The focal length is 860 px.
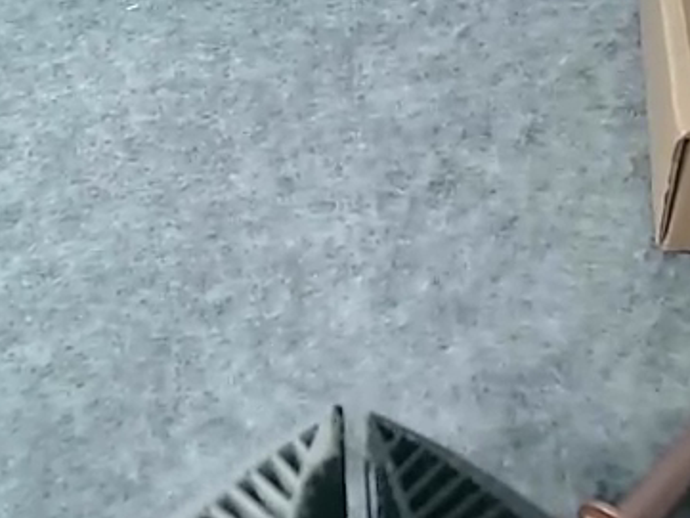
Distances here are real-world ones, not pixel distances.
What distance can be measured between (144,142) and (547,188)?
0.126 meters

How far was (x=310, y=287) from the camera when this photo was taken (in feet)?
0.747

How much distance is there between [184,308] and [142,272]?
0.064 feet

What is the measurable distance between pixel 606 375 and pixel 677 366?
0.016m

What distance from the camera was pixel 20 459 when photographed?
8.50 inches

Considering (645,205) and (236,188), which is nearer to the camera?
(645,205)

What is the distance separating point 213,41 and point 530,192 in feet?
0.424

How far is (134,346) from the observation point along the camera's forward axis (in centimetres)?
22.8

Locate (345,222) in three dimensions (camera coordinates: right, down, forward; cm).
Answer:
(0.0, -1.0, 23.8)

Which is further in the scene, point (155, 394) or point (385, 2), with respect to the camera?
point (385, 2)

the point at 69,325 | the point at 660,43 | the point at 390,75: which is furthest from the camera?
the point at 390,75

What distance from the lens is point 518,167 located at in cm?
23.8

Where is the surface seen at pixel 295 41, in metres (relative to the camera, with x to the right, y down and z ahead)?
(-0.016, -0.072, 0.292)

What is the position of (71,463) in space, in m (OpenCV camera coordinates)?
(-0.064, 0.049, 0.212)

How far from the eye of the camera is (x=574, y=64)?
0.258 meters

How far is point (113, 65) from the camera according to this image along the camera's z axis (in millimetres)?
304

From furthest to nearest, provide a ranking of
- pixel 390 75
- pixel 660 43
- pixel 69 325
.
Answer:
pixel 390 75, pixel 69 325, pixel 660 43

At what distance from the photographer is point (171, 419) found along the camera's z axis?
0.213 meters

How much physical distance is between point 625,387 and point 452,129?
97 mm

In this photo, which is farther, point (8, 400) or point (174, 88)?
point (174, 88)

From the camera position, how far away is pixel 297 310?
8.82 inches

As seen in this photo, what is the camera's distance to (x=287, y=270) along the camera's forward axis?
0.232 m

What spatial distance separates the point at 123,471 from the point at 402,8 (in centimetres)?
17.3
